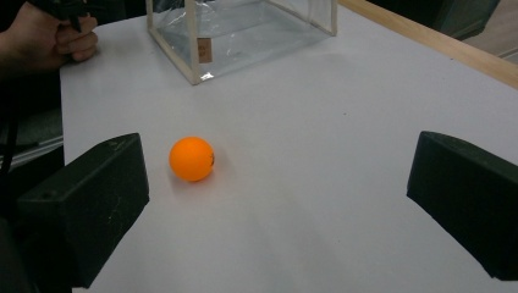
For my lab report, what is the width of the orange ball near (191, 154)? A rough figure will do.
=> about 4 cm
Okay, the small tag near (204, 40) versus the orange ball near (191, 154): which one's closer to the camera?
=> the orange ball
